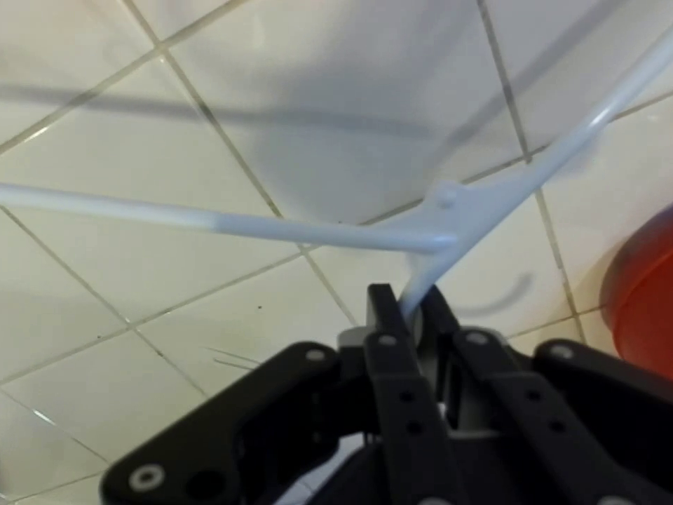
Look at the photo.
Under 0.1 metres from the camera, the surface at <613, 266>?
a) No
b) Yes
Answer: a
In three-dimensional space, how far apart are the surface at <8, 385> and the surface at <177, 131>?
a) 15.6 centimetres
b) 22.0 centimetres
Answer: b
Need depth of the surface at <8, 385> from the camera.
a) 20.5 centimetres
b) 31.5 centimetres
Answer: b
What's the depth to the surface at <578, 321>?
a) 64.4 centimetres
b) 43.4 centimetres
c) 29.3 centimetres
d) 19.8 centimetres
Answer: c
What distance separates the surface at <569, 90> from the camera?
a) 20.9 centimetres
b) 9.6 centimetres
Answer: a
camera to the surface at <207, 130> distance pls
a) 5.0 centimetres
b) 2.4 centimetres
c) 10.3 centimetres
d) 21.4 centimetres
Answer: d
